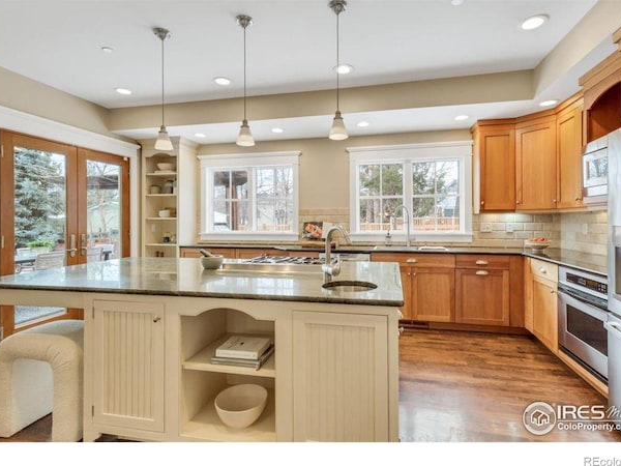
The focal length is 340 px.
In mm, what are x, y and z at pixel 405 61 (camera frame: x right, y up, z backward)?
(868, 1566, -3047)

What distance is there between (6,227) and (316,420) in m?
3.45

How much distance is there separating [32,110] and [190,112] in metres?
1.52

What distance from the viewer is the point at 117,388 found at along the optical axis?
1813 mm

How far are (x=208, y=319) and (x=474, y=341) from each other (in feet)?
9.16

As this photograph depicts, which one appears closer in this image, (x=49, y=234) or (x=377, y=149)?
(x=49, y=234)

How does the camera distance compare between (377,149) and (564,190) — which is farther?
(377,149)

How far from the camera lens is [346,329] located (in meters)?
1.55

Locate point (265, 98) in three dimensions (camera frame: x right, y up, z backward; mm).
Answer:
(-513, 1534, -3856)

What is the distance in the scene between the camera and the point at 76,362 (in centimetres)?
188

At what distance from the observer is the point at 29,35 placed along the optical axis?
8.89ft

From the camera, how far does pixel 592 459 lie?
48cm

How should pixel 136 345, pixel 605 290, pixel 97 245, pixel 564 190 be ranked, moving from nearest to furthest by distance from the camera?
pixel 136 345 < pixel 605 290 < pixel 564 190 < pixel 97 245

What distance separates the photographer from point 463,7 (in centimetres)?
229

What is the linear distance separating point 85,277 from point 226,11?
6.62 feet

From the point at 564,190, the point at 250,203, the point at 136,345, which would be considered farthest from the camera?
the point at 250,203

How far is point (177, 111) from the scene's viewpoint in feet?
13.5

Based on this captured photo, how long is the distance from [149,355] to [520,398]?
2.43 meters

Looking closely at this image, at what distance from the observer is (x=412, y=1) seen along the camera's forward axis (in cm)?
224

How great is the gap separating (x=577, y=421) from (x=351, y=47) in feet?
10.3

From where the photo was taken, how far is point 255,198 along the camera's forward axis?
5.10 meters

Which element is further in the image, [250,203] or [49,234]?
[250,203]

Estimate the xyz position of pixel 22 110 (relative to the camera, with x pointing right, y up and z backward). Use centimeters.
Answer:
(-283, 120, -337)
